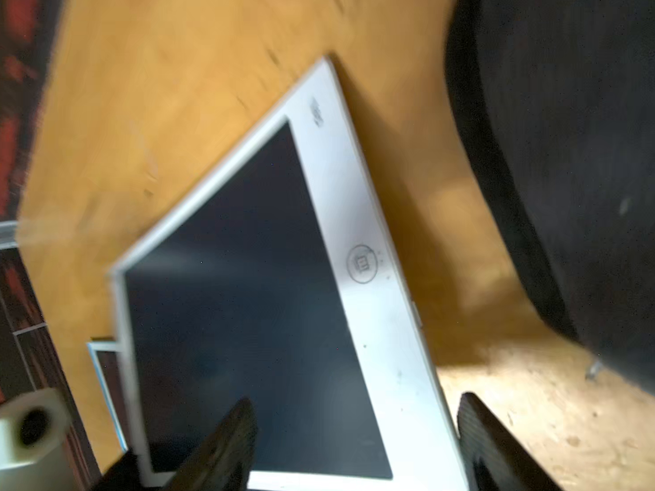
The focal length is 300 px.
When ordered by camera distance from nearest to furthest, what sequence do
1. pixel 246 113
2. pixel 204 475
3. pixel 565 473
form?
pixel 204 475 < pixel 565 473 < pixel 246 113

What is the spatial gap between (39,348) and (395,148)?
2.807 feet

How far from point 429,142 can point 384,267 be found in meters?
0.045

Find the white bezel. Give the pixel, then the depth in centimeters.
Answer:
(378, 324), 11.3 centimeters

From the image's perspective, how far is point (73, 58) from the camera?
11.14 inches

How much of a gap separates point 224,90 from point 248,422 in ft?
0.502

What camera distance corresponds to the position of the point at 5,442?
16.5cm

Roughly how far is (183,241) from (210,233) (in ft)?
0.116

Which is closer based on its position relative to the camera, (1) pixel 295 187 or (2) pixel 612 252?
(2) pixel 612 252

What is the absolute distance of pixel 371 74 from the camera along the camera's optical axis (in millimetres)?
114

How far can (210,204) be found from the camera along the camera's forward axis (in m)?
0.182

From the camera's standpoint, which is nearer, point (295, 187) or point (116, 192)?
point (295, 187)

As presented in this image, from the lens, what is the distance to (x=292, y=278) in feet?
0.465

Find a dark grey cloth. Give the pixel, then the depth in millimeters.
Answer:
[632,185], 67 millimeters

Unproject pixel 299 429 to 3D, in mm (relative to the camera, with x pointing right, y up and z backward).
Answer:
(-13, -84, -148)

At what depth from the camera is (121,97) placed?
0.240 metres

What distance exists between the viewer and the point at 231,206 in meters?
0.168

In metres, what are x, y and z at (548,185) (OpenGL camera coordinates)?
(0.060, 0.015, -0.078)

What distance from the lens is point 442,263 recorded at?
0.110 metres
